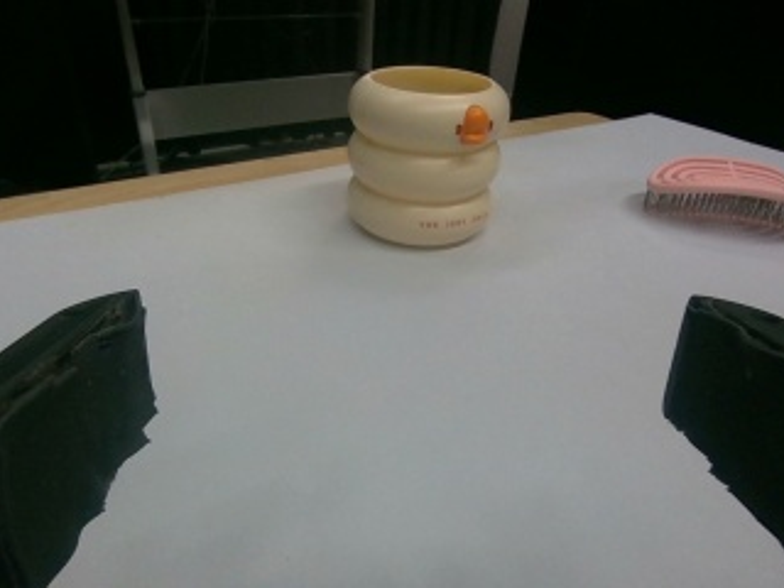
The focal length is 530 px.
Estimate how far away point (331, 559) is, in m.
0.179
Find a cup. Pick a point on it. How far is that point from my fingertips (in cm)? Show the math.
Where the fingertips would meet: at (403, 329), depth ≈ 11.4 cm
Cup: at (429, 153), depth ≈ 32.0 cm
Forward = object depth − fingertip depth = 32.0 − 11.4 = 20.6 cm
Right of the fingertips ≈ 3.4 cm
Down from the fingertips ≈ -9.3 cm
Straight-line distance = √(forward² + right² + down²) = √(20.6² + 3.4² + (-9.3)²) = 22.9 cm
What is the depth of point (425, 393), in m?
0.246
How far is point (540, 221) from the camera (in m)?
0.401
